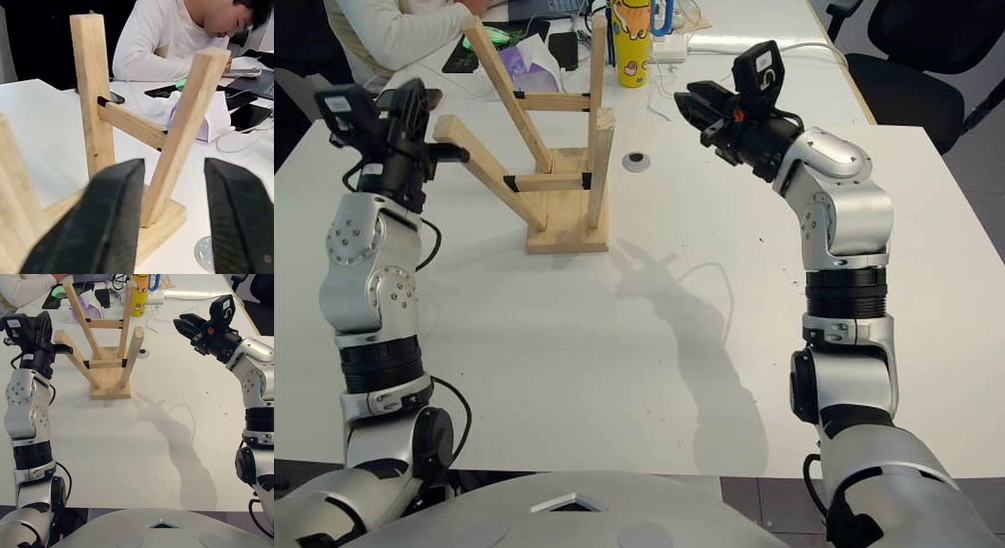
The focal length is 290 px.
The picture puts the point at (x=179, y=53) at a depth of 108.1 cm.
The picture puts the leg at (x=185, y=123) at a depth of 24.2 cm.
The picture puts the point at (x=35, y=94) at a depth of 79.9 cm.
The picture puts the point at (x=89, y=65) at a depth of 30.0 cm.
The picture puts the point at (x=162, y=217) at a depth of 34.7 cm.
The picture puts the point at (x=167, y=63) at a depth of 96.4 cm.
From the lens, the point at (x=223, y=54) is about 22.6 cm away.
